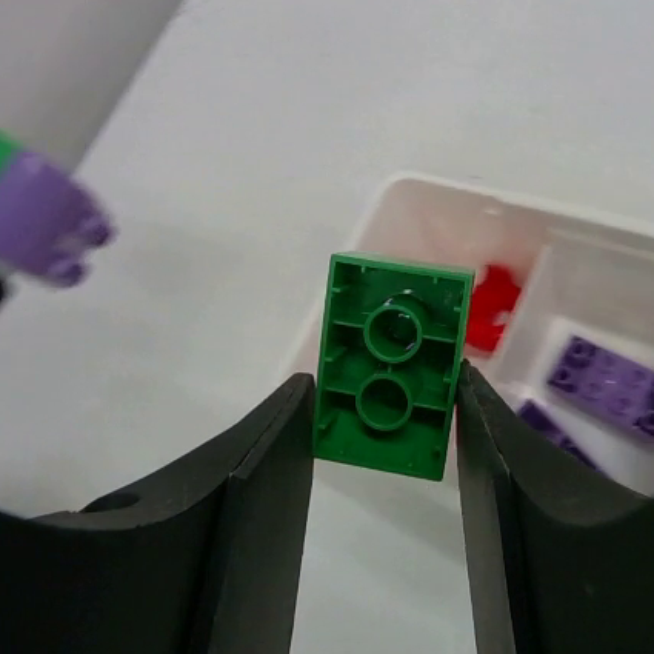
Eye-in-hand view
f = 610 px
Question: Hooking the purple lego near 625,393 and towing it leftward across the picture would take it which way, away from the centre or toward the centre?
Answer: toward the centre

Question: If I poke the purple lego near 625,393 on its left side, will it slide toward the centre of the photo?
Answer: no

